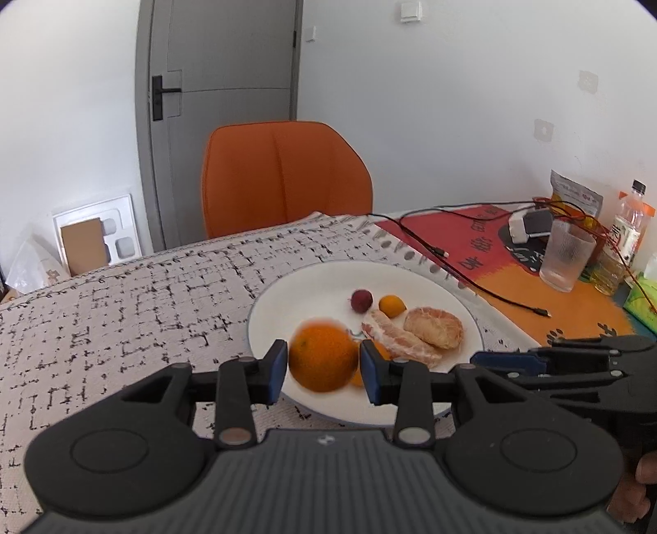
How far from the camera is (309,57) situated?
1340 mm

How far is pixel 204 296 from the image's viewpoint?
330 millimetres

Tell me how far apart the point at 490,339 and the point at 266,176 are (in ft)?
2.04

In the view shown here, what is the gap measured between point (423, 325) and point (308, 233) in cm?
26.8

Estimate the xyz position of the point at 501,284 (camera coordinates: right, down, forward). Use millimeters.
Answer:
(264, 16, 406)

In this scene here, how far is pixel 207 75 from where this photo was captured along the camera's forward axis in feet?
4.01

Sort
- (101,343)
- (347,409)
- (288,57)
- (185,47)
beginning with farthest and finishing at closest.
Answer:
(288,57) → (185,47) → (101,343) → (347,409)

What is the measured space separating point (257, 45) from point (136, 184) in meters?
0.97

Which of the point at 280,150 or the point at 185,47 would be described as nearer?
the point at 280,150

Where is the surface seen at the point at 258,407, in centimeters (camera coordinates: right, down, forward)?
(-5.3, 10.4, 21.9)

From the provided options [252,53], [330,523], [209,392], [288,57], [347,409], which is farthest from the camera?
[288,57]

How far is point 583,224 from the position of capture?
1.545 feet

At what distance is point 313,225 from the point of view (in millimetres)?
516

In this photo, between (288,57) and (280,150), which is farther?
(288,57)

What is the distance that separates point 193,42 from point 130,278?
1424 millimetres

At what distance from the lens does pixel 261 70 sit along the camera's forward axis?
53.51 inches

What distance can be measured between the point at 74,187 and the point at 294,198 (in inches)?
48.92

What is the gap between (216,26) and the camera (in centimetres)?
109.6

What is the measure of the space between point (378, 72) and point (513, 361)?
1.21 meters

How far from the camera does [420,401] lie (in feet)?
0.24

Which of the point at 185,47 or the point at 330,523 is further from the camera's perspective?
the point at 185,47

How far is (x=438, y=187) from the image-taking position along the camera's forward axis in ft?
3.19

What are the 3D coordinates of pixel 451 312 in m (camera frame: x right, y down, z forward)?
(0.125, 0.039, 0.286)
